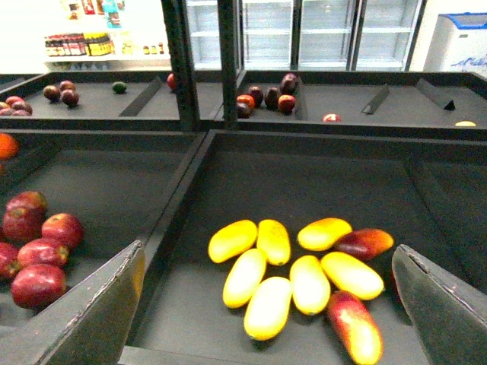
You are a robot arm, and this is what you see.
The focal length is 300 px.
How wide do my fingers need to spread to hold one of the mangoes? 6.7 centimetres
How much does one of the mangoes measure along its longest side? 11.1 centimetres
